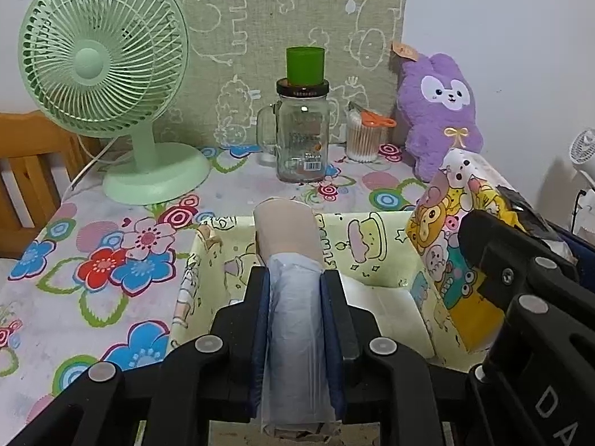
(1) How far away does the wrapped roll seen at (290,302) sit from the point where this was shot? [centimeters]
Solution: 10.3 cm from the camera.
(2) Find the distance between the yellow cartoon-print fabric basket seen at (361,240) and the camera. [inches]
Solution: It's 10.7 in away.
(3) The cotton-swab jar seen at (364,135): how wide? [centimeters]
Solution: Best guess: 6.6 cm.
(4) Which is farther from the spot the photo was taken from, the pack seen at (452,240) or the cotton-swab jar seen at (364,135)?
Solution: The cotton-swab jar.
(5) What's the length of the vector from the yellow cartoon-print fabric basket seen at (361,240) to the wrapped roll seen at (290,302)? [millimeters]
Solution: About 179 mm apart.
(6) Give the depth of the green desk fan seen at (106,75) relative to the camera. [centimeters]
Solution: The green desk fan seen at (106,75) sits about 32.3 cm away.
